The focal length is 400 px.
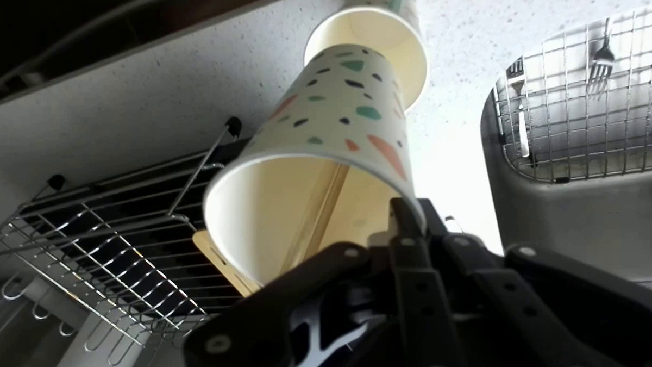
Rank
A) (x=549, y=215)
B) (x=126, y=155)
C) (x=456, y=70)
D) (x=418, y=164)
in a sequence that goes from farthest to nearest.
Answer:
(x=549, y=215), (x=126, y=155), (x=418, y=164), (x=456, y=70)

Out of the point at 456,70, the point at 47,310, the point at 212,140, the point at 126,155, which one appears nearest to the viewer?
the point at 456,70

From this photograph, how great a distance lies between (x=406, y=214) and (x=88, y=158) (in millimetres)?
570

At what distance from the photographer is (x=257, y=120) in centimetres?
46.8

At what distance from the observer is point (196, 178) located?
16.44 inches

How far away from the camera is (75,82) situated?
49.0 centimetres

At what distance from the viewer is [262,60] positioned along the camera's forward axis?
16.33 inches

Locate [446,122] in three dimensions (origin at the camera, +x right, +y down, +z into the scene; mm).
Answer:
(127, -64, 416)

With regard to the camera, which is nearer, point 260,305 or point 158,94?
point 260,305

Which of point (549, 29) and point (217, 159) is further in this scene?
point (217, 159)

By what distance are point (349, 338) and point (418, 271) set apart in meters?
0.034

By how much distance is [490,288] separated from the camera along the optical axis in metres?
0.096

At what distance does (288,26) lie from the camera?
383mm

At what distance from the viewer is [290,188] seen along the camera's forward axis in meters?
0.195

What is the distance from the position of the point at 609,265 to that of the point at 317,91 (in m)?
0.608

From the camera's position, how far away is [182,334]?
709mm

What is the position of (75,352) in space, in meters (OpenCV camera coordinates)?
(-0.445, 0.301, 0.723)

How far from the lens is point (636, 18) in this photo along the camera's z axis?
1.685 ft

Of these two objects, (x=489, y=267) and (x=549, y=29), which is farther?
(x=549, y=29)

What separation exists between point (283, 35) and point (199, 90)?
12.9cm

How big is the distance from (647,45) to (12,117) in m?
0.872

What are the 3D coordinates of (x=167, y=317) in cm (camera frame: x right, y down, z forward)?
(-26.6, 22.5, 67.9)

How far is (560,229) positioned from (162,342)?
71.9 cm
